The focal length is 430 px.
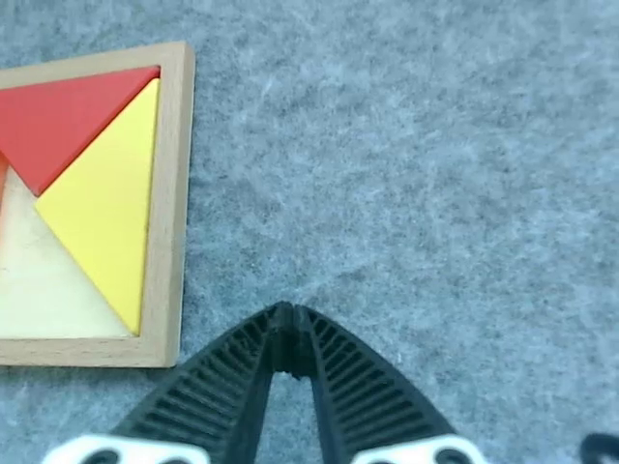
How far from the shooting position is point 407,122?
0.484 feet

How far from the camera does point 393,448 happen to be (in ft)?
0.256

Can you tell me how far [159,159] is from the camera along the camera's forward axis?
156 mm

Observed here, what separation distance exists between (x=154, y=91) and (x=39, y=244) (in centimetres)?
7.3

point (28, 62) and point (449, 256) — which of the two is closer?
point (449, 256)

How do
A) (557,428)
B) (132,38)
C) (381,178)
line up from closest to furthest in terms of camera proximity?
(557,428), (381,178), (132,38)

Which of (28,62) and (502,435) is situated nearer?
(502,435)

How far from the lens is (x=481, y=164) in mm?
140

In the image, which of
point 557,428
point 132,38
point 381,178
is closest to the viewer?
point 557,428

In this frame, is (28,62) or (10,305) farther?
(28,62)

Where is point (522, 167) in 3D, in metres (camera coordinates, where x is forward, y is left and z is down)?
(0.137, -0.063, -0.020)

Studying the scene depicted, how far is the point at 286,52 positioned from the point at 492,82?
0.074m

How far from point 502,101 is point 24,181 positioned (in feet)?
0.570

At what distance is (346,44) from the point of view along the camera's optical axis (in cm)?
15.9

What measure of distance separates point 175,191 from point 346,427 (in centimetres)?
10.2

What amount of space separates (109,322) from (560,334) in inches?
5.72

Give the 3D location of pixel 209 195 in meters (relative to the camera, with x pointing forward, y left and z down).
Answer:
(0.158, 0.040, -0.013)

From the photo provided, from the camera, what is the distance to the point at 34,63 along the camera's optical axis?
189 millimetres

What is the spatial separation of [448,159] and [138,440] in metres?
0.115

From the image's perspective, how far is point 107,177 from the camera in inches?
6.22

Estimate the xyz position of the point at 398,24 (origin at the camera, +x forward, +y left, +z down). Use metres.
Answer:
(0.156, -0.028, -0.074)

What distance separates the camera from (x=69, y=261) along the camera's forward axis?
0.162m

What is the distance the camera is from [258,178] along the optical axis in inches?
6.10
